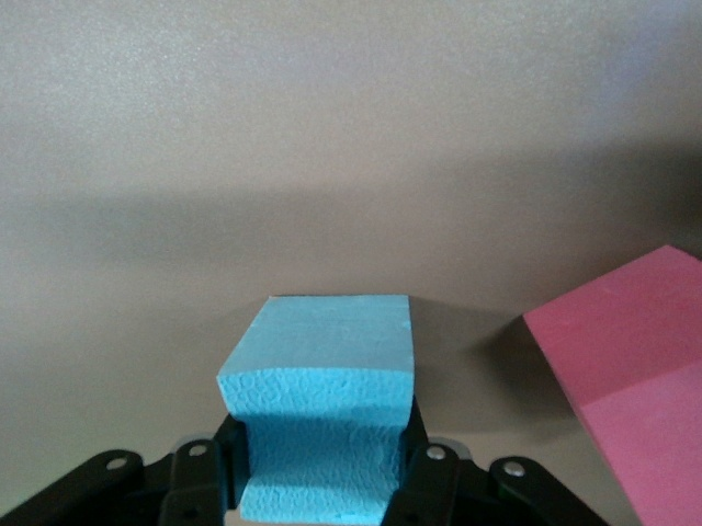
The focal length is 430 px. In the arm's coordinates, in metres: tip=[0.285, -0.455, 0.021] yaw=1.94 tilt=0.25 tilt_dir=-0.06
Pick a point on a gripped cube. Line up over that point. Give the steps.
Gripped cube: pixel (325, 374)
Where the gripper would land: (327, 428)
Error right in the picture ≈ 0.006 m
Error up in the picture ≈ 0.043 m
Picture right, in the arm's axes = (cos(yaw), sin(yaw)) = (cos(1.94), sin(1.94)) = (-0.361, 0.933)
Picture up, in the arm's axes = (-sin(yaw), cos(yaw)) = (-0.933, -0.361)
Move = error right · picture right + error up · picture up = 0.006 · (-0.361, 0.933) + 0.043 · (-0.933, -0.361) = (-0.042, -0.010) m
Goal = tip + move = (0.285, -0.455) + (-0.042, -0.010) = (0.243, -0.465) m
Distance to move = √((-0.042)² + (-0.010)²) = 0.043 m
Lined up before the move (within 0.02 m)? 0.043 ≥ 0.02, so no
